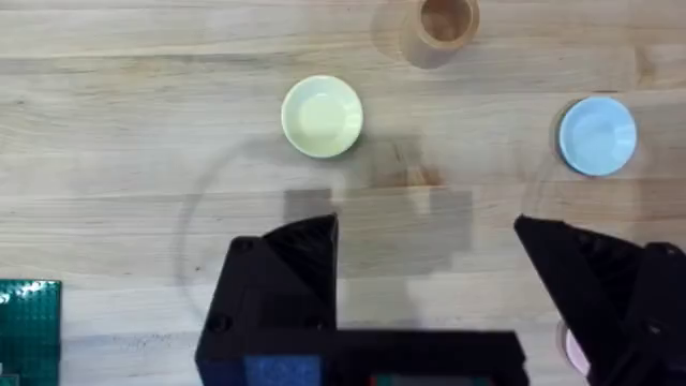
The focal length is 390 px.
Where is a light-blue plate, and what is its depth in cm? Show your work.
Pixel: (598, 135)
Edge pixels: (558, 136), (637, 136)
Size in pixels = 637 − 558 = 79 px
True size ≈ 8.0 cm
Distance = focal length × true size / size in pixels = 390 × 8.0 / 79 = 39.5 cm
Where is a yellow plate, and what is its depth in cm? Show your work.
Pixel: (323, 119)
Edge pixels: (322, 75), (322, 157)
Size in pixels = 157 − 75 = 82 px
True size ≈ 7.9 cm
Distance = focal length × true size / size in pixels = 390 × 7.9 / 82 = 37.6 cm
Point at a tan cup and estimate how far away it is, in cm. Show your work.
Pixel: (442, 23)
Edge pixels: (402, 34), (474, 34)
Size in pixels = 474 − 402 = 72 px
True size ≈ 6.3 cm
Distance = focal length × true size / size in pixels = 390 × 6.3 / 72 = 34.1 cm
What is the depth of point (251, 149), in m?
0.39
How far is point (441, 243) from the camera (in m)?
0.40
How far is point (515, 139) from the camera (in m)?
0.40
